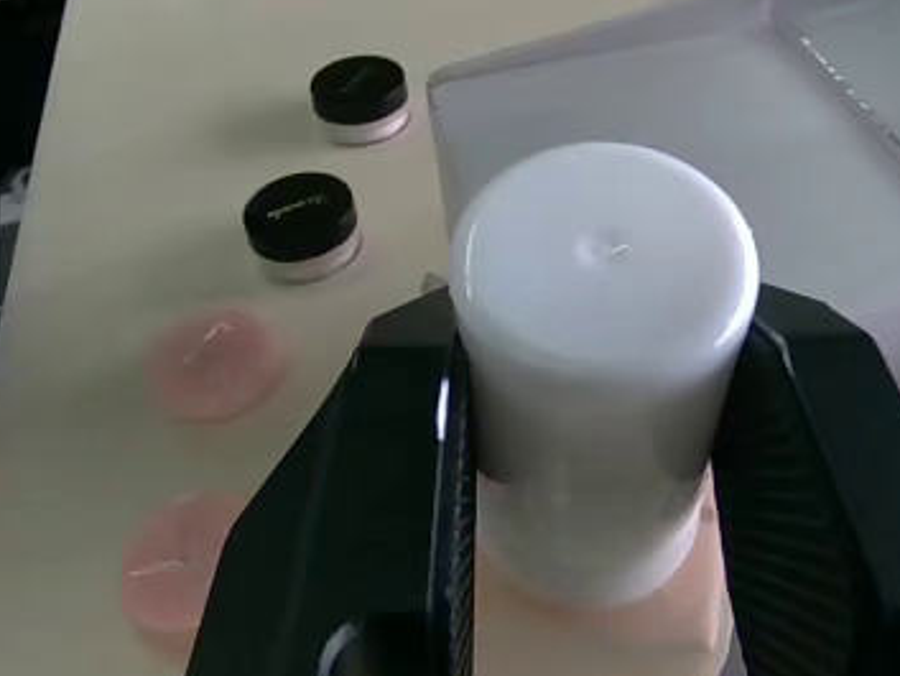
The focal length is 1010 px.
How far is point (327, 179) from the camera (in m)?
0.48
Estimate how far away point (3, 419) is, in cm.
41.3
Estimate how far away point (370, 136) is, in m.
0.54
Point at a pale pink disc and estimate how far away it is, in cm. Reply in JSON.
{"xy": [220, 360], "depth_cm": 42.3}
